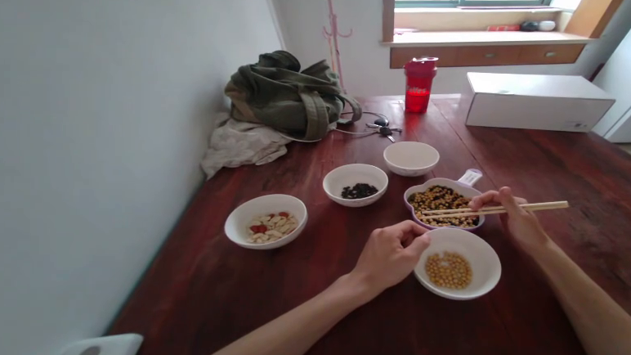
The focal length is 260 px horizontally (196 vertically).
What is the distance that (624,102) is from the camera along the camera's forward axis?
1331 millimetres

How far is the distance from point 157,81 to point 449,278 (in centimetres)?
67.2

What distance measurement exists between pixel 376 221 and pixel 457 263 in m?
0.162

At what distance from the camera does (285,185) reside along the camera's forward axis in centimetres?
57.7

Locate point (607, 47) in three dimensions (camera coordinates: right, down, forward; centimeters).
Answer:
(208.7, -125.9, 133.3)

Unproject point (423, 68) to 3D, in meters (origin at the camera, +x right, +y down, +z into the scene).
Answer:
(0.298, -0.408, 0.657)

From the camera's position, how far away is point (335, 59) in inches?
60.83

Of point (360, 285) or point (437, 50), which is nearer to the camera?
point (360, 285)

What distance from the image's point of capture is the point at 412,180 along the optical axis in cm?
53.0

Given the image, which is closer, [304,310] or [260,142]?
[304,310]

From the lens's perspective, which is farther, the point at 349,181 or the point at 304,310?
the point at 349,181

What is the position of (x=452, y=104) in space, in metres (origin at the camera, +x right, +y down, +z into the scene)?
(0.464, -0.334, 0.789)

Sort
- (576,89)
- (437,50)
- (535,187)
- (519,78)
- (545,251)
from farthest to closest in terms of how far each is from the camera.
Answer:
(437,50)
(519,78)
(576,89)
(535,187)
(545,251)

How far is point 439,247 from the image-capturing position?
1.278ft

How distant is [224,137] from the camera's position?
2.120 ft

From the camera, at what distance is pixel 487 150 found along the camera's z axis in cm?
55.7

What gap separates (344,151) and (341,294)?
0.431 meters

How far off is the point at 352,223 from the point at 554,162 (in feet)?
1.675

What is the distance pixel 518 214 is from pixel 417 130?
1.499ft

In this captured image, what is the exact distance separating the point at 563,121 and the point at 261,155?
80.0 cm

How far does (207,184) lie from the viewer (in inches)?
24.92

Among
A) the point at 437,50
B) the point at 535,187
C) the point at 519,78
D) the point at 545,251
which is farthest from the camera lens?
the point at 437,50

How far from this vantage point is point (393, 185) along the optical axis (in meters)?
0.526
